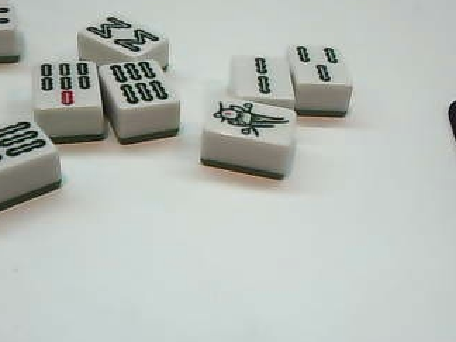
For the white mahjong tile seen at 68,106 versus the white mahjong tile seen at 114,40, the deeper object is the white mahjong tile seen at 114,40.
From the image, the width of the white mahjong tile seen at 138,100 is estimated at 4 cm.
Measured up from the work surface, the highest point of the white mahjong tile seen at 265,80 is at 2 cm.
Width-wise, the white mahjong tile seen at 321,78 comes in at 3 cm.
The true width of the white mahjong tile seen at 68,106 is 3 cm.
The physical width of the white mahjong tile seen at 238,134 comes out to 4 cm.
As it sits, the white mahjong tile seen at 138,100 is 2 cm tall.
